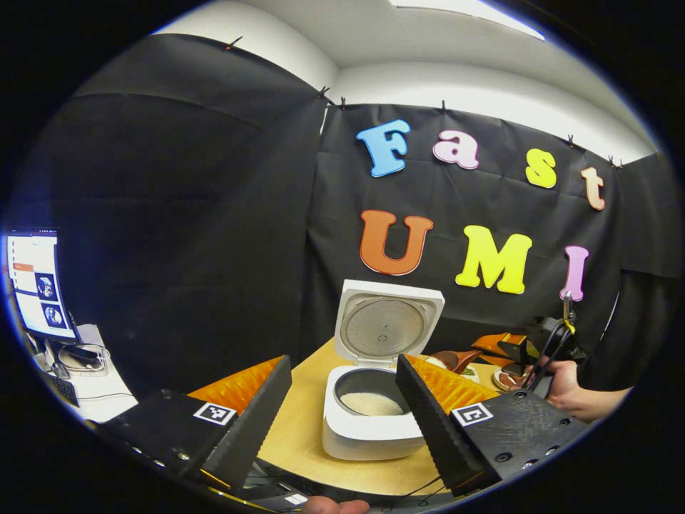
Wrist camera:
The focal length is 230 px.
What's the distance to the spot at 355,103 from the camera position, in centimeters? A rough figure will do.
104 centimeters.
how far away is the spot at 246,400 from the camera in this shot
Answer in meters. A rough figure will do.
0.08 meters.
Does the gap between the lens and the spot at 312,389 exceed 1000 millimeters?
No.
